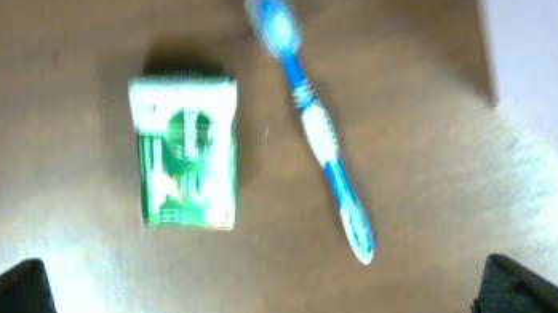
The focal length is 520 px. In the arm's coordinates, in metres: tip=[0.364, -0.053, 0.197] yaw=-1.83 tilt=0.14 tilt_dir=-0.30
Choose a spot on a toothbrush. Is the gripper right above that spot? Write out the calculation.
Toothbrush: pixel (274, 21)
Spot straight below the gripper: (267, 48)
Gap right in the image: about 0.004 m
Gap up in the image: about 0.017 m
Image right, in the arm's axes = (cos(yaw), sin(yaw)) = (cos(-1.83), sin(-1.83)) = (-0.256, -0.967)
Image up, in the arm's axes = (-sin(yaw), cos(yaw)) = (0.967, -0.256)
Move = gap right * image right + gap up * image up = 0.004 * (-0.256, -0.967) + 0.017 * (0.967, -0.256) = (0.015, -0.008) m
Target = tip + move = (0.364, -0.053) + (0.015, -0.008) = (0.379, -0.061) m
Length of the move = sqrt(0.015^2 + (-0.008)^2) = 0.017 m
Lined up (within 0.02 m)? 0.017 < 0.02, so yes
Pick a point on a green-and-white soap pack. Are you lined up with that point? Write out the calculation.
Green-and-white soap pack: pixel (181, 106)
Spot straight below the gripper: (267, 48)
Gap right in the image: about -0.045 m
Gap up in the image: about -0.026 m
Image right, in the arm's axes = (cos(yaw), sin(yaw)) = (cos(-1.83), sin(-1.83)) = (-0.256, -0.967)
Image up, in the arm's axes = (-sin(yaw), cos(yaw)) = (0.967, -0.256)
Move = gap right * image right + gap up * image up = -0.045 * (-0.256, -0.967) + (-0.026) * (0.967, -0.256) = (-0.014, 0.050) m
Target = tip + move = (0.364, -0.053) + (-0.014, 0.050) = (0.350, -0.003) m
Length of the move = sqrt((-0.014)^2 + 0.050^2) = 0.052 m
Lined up (within 0.02 m)? 0.052 >= 0.02, so no
